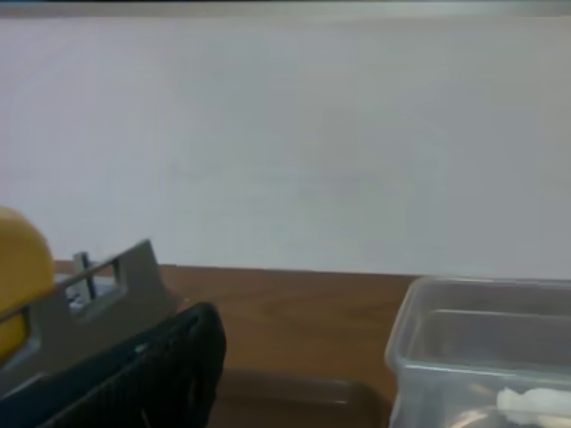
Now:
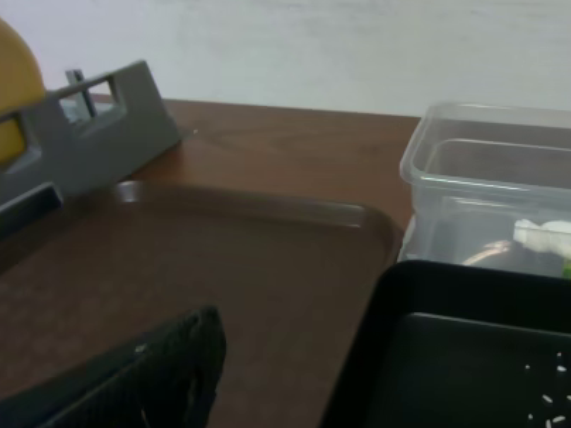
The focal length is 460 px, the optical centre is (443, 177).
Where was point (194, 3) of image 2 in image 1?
[198, 180]
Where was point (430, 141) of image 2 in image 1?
[415, 317]
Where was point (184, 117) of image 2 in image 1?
[179, 284]
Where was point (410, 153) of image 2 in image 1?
[395, 337]
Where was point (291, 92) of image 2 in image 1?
[283, 255]
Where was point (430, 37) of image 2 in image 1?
[413, 202]
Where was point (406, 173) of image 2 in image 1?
[391, 360]
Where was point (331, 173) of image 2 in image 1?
[320, 341]
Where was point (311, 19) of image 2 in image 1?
[305, 190]
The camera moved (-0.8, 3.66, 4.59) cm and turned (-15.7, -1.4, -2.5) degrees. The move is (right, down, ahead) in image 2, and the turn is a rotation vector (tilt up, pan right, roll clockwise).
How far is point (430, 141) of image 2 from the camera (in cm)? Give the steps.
In image 1: (415, 317)
Lens distortion: small
Corrected for the turn = (415, 317) rotated by (15.7, 1.4, 2.5) degrees = (424, 186)
Disparity in y = 186 - 141 = 45 px
Pixels from centre = 186 - 177 = 9 px
Depth = (focal length · move down - pixels from centre · move ahead) / disparity = (460 · 3.66 - 9 · 4.59) / 45 = (1683.6 - 41.31) / 45 = 1642.29 / 45 = 36.5 cm
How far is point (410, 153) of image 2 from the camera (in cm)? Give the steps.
In image 1: (395, 337)
Lens distortion: small
Corrected for the turn = (395, 337) rotated by (15.7, 1.4, 2.5) degrees = (405, 203)
Disparity in y = 203 - 153 = 50 px
Pixels from centre = 203 - 177 = 26 px
Depth = (focal length · move down - pixels from centre · move ahead) / disparity = (460 · 3.66 - 26 · 4.59) / 50 = (1683.6 - 119.34) / 50 = 1564.26 / 50 = 31.3 cm
